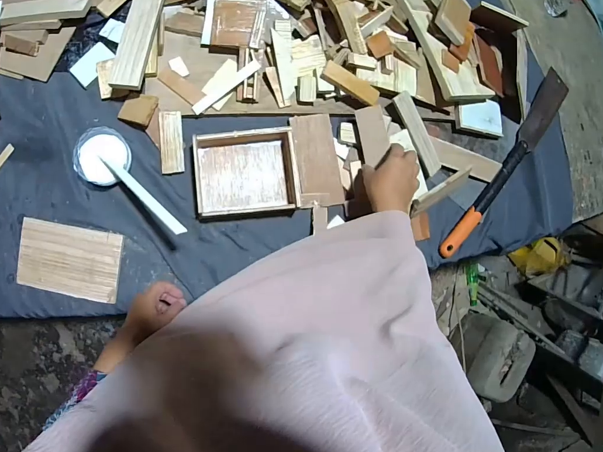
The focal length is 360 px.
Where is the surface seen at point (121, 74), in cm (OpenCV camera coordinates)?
(-27.0, -23.5, 46.7)

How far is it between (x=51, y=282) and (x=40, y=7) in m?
0.530

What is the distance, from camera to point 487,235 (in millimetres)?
683

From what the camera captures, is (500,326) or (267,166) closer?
(267,166)

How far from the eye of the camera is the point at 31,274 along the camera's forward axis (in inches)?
18.66

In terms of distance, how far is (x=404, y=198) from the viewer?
0.496 metres

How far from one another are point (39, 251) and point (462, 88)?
79.3cm

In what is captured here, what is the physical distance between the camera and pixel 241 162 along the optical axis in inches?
21.96

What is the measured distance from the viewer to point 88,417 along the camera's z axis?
0.645 feet

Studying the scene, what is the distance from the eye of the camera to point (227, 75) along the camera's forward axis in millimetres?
548

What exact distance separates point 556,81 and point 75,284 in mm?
1172

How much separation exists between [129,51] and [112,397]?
49.8 cm

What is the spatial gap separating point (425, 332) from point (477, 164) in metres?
0.406

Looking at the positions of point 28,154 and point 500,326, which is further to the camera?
point 500,326

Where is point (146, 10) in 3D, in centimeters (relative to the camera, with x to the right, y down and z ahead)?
(-24.3, -36.1, 47.7)

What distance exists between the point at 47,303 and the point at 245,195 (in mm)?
392

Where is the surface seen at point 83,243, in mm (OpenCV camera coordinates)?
(-344, 33, 497)

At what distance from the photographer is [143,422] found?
0.641ft

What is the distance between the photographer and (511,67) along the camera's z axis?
0.668 metres

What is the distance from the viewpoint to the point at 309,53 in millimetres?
556
